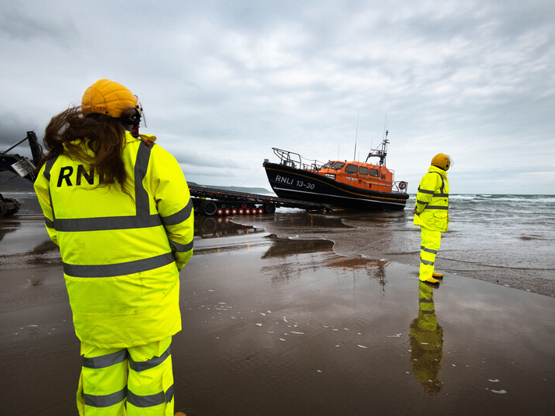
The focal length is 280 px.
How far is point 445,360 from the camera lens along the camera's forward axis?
2069 millimetres

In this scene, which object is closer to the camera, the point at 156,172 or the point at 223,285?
the point at 156,172

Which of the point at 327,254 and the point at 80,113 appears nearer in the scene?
the point at 80,113

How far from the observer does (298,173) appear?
14.5 meters

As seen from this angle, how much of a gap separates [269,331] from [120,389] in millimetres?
1380

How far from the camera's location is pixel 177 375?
6.19 ft

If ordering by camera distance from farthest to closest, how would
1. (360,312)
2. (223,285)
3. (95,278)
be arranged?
(223,285), (360,312), (95,278)

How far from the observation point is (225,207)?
12.7m

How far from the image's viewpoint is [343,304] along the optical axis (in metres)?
3.05

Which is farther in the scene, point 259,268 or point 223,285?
point 259,268

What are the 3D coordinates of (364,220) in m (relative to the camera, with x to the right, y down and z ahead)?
(3.87, 0.56, 12.26)

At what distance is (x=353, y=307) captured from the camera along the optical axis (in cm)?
295

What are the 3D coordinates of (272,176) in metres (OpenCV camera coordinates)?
(-0.27, -1.64, 14.61)

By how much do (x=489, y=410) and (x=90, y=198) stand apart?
239 centimetres

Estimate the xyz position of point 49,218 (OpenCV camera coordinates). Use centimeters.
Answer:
(-117, 6, 144)

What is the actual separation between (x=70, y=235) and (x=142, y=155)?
0.46 m

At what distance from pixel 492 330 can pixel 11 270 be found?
6130 millimetres

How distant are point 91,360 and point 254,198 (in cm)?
1217

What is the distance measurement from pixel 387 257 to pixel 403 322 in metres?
2.70

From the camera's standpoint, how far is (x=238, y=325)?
256 cm

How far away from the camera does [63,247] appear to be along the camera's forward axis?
124 cm

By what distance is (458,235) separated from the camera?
821cm

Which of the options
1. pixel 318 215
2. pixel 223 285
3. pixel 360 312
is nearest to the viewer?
pixel 360 312
